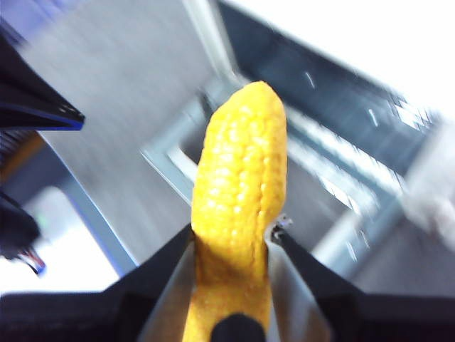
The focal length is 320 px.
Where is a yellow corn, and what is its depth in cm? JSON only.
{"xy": [241, 185], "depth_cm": 11.1}
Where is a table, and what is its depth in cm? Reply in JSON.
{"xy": [107, 129], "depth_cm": 53.3}
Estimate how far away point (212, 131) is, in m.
0.117
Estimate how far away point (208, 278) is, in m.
0.116
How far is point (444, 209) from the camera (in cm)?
28.4
